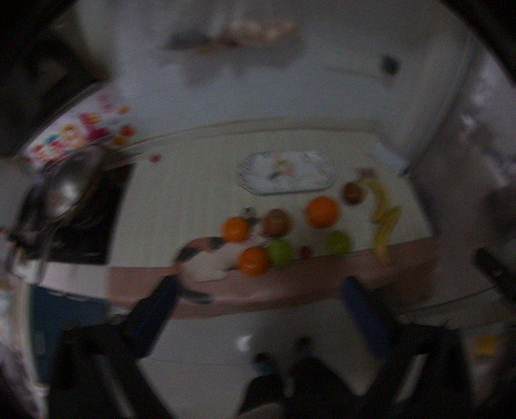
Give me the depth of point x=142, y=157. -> It's about 62.7 centimetres away.
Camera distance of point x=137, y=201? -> The camera is 51.6 centimetres from point x=137, y=201.
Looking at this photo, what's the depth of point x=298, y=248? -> Roughly 42.3 centimetres.
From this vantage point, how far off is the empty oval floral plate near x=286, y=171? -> 54.4 centimetres, roughly.
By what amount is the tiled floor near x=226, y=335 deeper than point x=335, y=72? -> I'd say 49.2 centimetres.
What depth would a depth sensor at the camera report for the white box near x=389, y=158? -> Roughly 57.1 centimetres from the viewpoint.
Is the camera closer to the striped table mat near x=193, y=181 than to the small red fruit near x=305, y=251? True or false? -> false
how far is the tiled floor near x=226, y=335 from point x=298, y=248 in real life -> My estimate is 85.5 centimetres.
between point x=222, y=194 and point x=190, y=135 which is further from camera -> Farther: point x=190, y=135
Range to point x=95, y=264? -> Somewhere near 40.2 centimetres.
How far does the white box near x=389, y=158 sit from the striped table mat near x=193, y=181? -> I'd say 66.0 centimetres.
